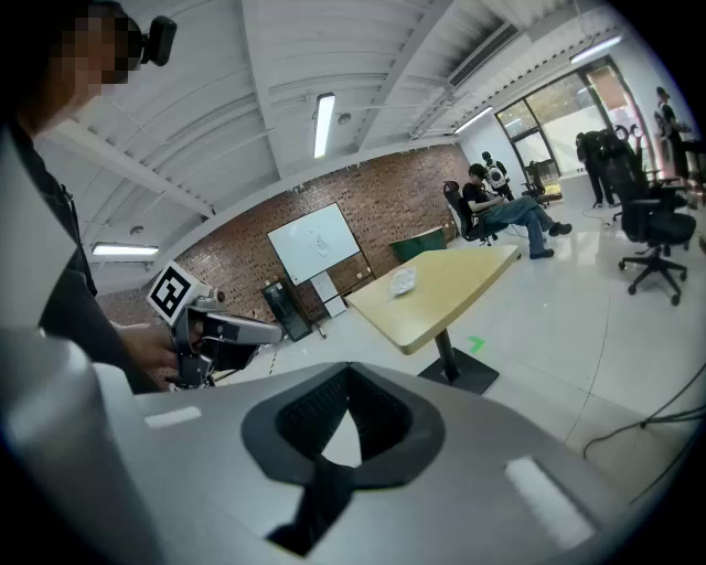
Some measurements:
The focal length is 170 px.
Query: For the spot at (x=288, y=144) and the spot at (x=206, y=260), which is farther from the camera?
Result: spot at (x=206, y=260)
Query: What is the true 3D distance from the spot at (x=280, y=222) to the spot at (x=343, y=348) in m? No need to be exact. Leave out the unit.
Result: 2.4
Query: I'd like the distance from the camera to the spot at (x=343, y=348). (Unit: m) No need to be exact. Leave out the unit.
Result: 1.9
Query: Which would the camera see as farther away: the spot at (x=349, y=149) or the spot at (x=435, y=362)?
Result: spot at (x=349, y=149)
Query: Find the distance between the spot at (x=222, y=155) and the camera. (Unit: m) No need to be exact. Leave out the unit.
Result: 1.5
